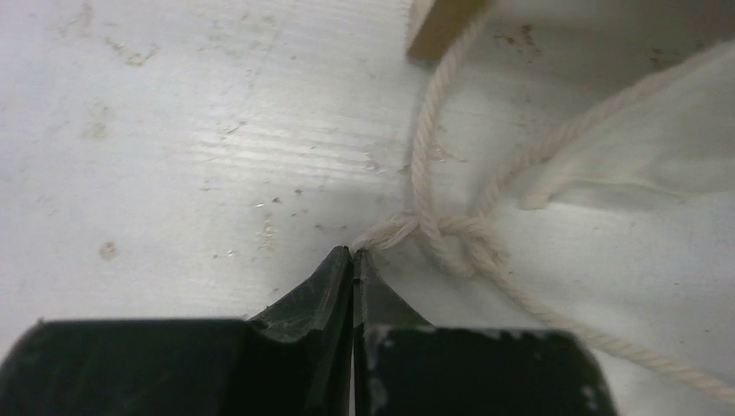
When you look at this picture and think about how far things are from the camera, which would you say is nearer, the surface at column 712, row 360 or the surface at column 324, row 296? Answer: the surface at column 324, row 296
Estimate the distance between the camera and the surface at column 636, row 360. Answer: 16.3cm
How far off is the surface at column 324, row 296 from the surface at column 416, row 120? Answer: 9.0cm
The surface at column 159, row 34 and the surface at column 636, row 360: distance? Answer: 24.1cm
What distance separates the surface at column 480, row 124 from the camera? Answer: 15.6cm
What's the depth to the surface at column 216, row 311? Answer: 14.9cm
distance camera the surface at column 416, row 120 Answer: 15.4cm
